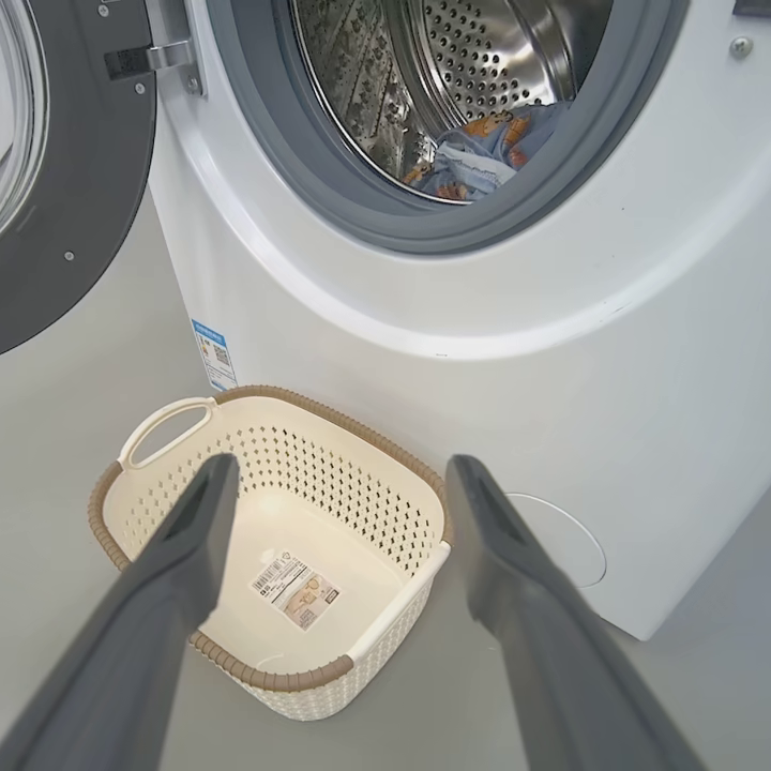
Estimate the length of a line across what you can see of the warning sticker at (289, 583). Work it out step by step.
Actual size ~ 7.0 cm
Edges: (268, 566), (323, 611)
Size in pixels = sqrt((323 - 268)**2 + (611 - 566)**2) = 71 px
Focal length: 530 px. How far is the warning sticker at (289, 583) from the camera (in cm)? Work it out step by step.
Distance from the camera = focal length * actual size / size in pixels = 530 * 7.0 / 71 = 52.3 cm
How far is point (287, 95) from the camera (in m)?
0.424
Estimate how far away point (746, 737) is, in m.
0.380
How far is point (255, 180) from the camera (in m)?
0.451
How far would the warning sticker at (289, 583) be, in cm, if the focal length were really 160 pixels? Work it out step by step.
Distance from the camera = focal length * actual size / size in pixels = 160 * 7.0 / 71 = 15.8 cm
